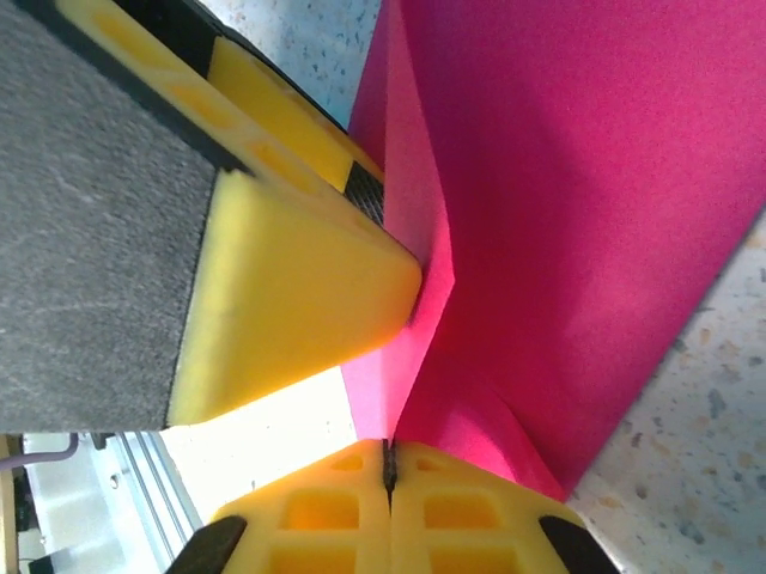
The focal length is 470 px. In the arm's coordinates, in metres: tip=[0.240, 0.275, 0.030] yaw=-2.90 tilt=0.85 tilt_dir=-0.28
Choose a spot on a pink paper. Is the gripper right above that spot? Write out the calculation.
Pink paper: at (576, 144)
Going straight down, the gripper lands at: (445, 441)
Offset right in the image ≈ 0.026 m
Offset up in the image ≈ 0.061 m
Image right, in the arm's axes = (cos(yaw), sin(yaw)) = (cos(-2.90), sin(-2.90)) = (-0.971, -0.239)
Image up, in the arm's axes = (-sin(yaw), cos(yaw)) = (0.239, -0.971)
Move = offset right × image right + offset up × image up = 0.026 × (-0.971, -0.239) + 0.061 × (0.239, -0.971) = (-0.011, -0.065) m
Goal = tip + move = (0.240, 0.275) + (-0.011, -0.065) = (0.229, 0.210) m
Length of the move = √((-0.011)² + (-0.065)²) = 0.066 m
Lined up (within 0.02 m)? 0.066 ≥ 0.02, so no
